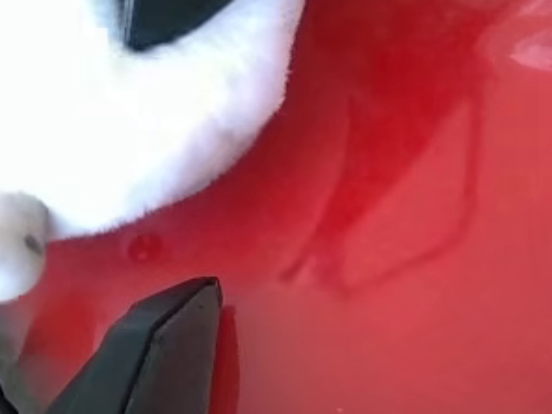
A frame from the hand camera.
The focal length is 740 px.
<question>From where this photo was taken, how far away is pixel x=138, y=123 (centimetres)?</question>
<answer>The range from the camera to pixel x=138, y=123 is 11.3 centimetres.</answer>
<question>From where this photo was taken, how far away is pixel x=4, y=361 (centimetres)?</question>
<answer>In this image, the depth of pixel x=4, y=361 is roughly 13.0 centimetres.</answer>
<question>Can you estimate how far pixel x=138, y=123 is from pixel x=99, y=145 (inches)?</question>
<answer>The real-world distance between pixel x=99, y=145 and pixel x=138, y=123 is approximately 0.3 inches.</answer>
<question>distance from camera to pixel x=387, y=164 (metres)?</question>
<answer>The estimated depth of pixel x=387, y=164 from the camera is 0.137 metres.</answer>
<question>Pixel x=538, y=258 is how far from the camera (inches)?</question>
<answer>The z-distance from the camera to pixel x=538, y=258 is 4.8 inches.</answer>
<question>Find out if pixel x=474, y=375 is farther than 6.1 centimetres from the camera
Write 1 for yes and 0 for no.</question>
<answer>1</answer>
